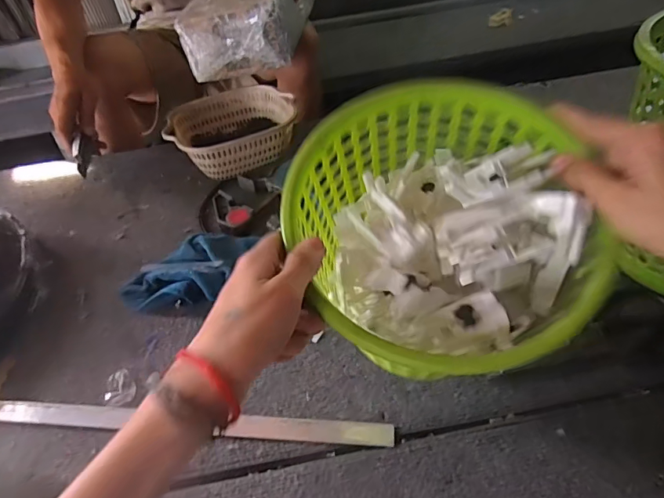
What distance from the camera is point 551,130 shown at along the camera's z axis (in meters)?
0.305

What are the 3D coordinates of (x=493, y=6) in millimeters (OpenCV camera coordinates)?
(475, -716, 1352)

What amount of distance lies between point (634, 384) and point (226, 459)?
0.398 m

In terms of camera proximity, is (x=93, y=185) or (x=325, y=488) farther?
(x=93, y=185)

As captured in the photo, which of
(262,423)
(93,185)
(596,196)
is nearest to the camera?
(596,196)

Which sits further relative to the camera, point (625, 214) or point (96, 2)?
point (96, 2)

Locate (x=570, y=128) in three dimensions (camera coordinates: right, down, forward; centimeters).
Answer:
(15.4, -7.8, 29.8)

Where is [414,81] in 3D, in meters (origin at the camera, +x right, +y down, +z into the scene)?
(0.059, -0.122, 0.332)

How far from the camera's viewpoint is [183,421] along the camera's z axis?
20.2cm

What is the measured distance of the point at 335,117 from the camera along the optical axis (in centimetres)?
32.8

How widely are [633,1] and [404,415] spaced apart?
1561mm

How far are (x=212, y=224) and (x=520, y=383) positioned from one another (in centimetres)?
44.4

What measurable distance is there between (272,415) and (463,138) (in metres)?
0.316

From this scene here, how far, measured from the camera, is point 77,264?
2.112 feet

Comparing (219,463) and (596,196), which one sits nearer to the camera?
(596,196)

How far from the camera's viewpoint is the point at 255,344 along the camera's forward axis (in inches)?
8.70

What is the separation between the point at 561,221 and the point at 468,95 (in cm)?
11.6

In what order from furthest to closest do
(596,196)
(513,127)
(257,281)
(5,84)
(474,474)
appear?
(5,84) > (474,474) > (513,127) > (596,196) > (257,281)

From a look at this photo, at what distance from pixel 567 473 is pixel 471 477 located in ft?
0.266

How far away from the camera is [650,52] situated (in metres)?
0.400

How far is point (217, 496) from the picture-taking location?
406 mm

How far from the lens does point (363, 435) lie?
43.4 cm

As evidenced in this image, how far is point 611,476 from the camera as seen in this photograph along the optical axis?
0.396m
